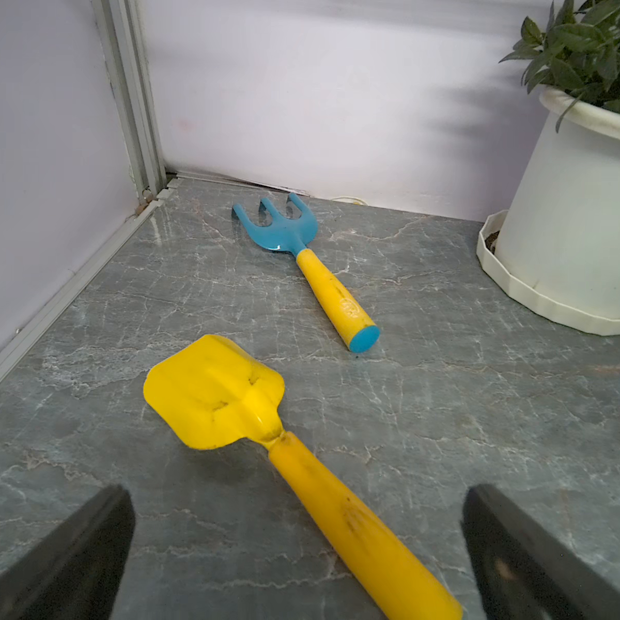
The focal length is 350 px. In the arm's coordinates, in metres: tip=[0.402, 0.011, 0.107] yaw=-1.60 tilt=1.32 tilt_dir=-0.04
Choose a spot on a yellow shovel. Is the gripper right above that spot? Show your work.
Yellow shovel: at (215, 391)
Going straight down, the gripper lands at: (279, 593)
Error right in the picture ≈ -0.040 m
Error up in the picture ≈ 0.081 m
Picture right, in the arm's axes = (cos(yaw), sin(yaw)) = (cos(-1.60), sin(-1.60)) = (-0.029, -1.000)
Picture up, in the arm's axes = (-sin(yaw), cos(yaw)) = (1.000, -0.029)
Move = error right × picture right + error up × picture up = -0.040 × (-0.029, -1.000) + 0.081 × (1.000, -0.029) = (0.082, 0.038) m
New position = tip + move = (0.402, 0.011) + (0.082, 0.038) = (0.484, 0.049) m
Length of the move = √(0.082² + 0.038²) = 0.090 m
Lined up (within 0.02 m)? 0.090 ≥ 0.02, so no
